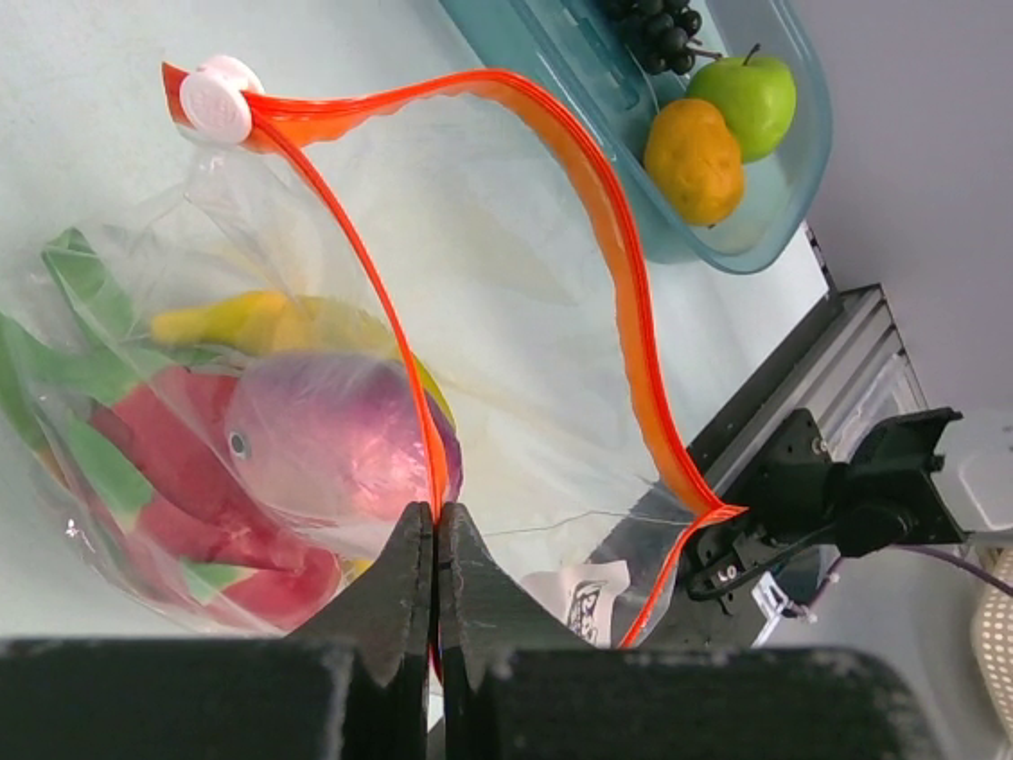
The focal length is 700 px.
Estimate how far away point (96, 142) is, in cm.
32.3
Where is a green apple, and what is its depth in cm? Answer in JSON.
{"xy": [751, 88], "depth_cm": 50.5}
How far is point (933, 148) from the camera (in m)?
0.621
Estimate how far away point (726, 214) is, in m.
0.521
